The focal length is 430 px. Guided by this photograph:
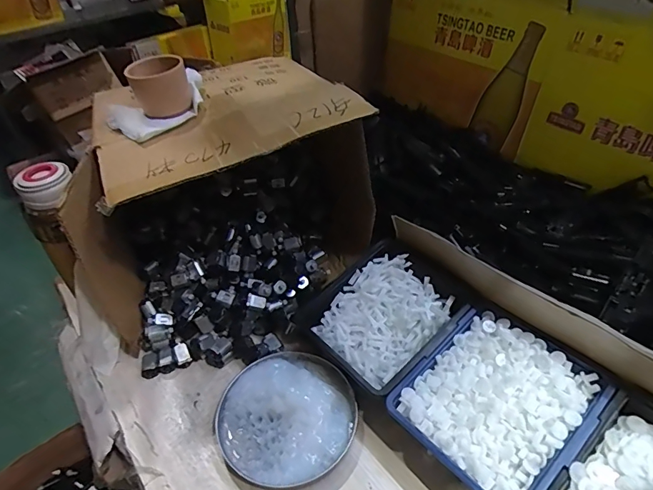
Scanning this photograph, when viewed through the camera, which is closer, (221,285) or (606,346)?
(606,346)

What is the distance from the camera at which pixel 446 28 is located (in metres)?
0.660

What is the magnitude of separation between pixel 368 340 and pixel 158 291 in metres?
0.284

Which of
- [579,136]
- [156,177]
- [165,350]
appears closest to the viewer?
[156,177]

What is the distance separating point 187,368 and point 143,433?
0.266 feet

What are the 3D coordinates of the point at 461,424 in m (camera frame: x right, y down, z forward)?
(0.125, 0.166, 0.396)

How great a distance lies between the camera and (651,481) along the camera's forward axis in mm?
333

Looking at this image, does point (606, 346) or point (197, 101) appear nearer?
point (606, 346)

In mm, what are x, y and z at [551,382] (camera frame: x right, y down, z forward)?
(208, 127, 397)

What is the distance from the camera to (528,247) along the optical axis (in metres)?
0.492

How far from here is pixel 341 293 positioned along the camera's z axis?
20.38 inches

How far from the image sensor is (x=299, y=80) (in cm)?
56.0

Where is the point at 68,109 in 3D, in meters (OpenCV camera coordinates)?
(-1.223, -0.641, 2.032)

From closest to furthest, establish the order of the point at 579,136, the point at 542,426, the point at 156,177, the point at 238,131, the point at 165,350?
the point at 542,426 → the point at 156,177 → the point at 238,131 → the point at 165,350 → the point at 579,136

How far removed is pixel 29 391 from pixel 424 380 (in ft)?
4.514

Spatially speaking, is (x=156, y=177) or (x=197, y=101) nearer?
(x=156, y=177)

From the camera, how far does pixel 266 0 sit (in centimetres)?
184.5

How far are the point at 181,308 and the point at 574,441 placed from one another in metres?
0.429

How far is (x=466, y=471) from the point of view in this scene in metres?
0.373

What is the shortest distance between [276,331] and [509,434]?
286mm

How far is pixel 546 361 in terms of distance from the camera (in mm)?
409

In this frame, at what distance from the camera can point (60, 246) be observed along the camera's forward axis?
45.5 cm

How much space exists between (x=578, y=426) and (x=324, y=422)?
230 mm
